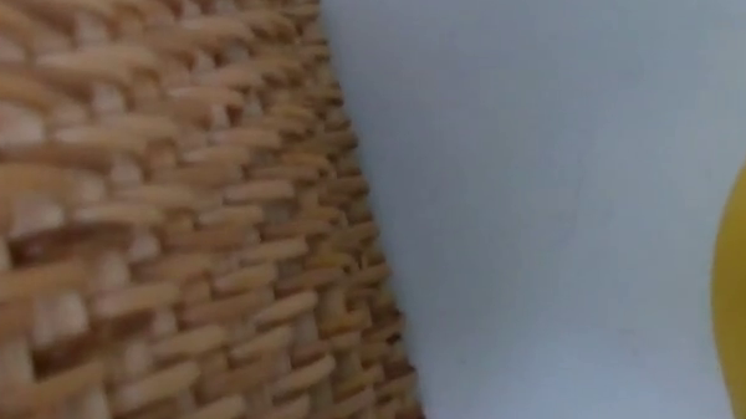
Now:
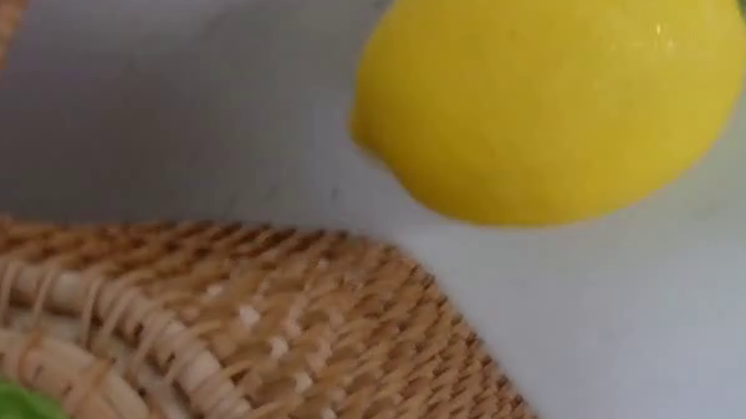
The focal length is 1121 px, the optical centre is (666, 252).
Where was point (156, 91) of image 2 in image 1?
out of view
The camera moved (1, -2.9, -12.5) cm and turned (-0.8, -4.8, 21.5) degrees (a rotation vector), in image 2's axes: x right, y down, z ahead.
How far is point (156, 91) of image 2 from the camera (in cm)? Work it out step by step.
In image 1: out of view, so can't triangulate
Estimated depth ≈ 29.3 cm
